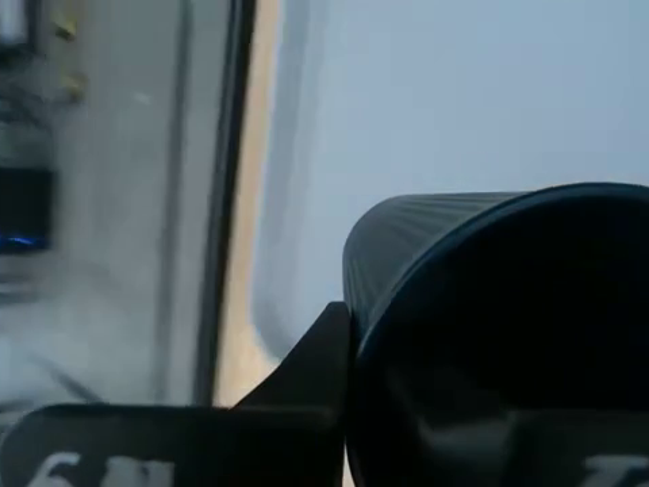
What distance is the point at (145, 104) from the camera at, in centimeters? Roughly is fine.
180 centimeters.
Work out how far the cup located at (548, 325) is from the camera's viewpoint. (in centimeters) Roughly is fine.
14 centimeters.
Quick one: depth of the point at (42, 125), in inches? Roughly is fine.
88 inches.
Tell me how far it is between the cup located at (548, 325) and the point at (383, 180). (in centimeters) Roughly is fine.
22 centimeters.
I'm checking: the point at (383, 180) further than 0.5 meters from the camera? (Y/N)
N.
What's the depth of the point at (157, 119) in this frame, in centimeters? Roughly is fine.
176 centimeters.
